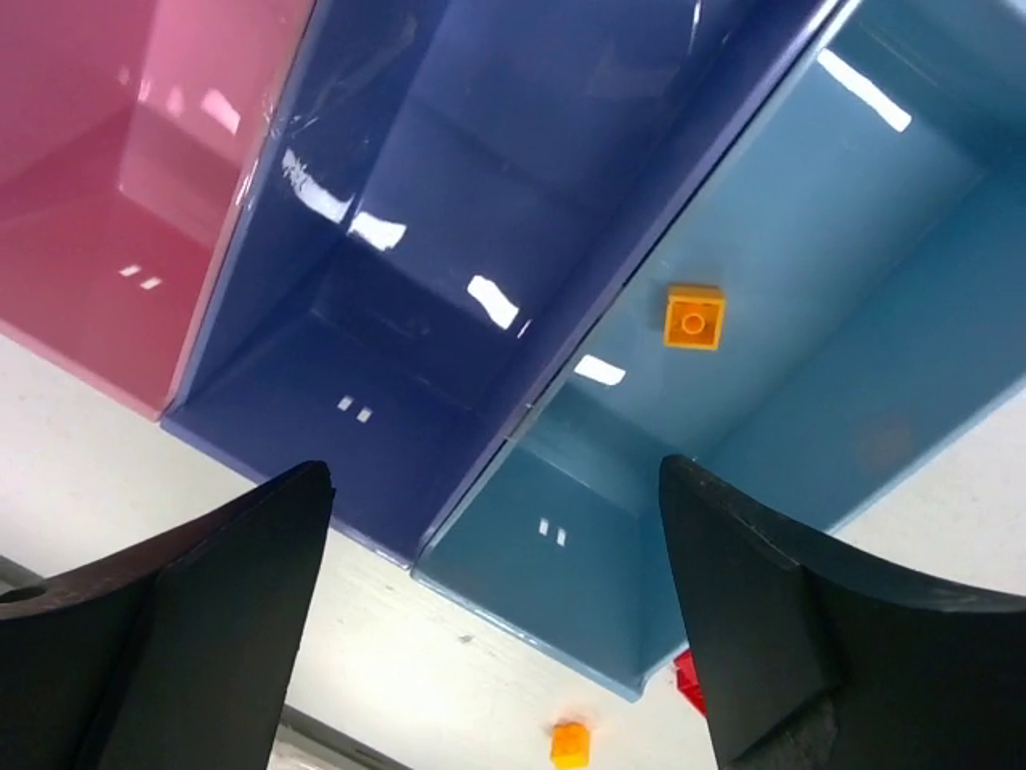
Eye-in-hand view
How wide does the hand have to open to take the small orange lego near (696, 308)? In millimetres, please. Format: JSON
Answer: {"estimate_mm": 17}
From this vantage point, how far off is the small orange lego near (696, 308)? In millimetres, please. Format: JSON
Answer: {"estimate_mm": 184}
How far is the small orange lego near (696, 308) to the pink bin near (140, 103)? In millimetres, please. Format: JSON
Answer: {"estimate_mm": 181}
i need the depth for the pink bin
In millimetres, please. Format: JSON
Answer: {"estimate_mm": 193}
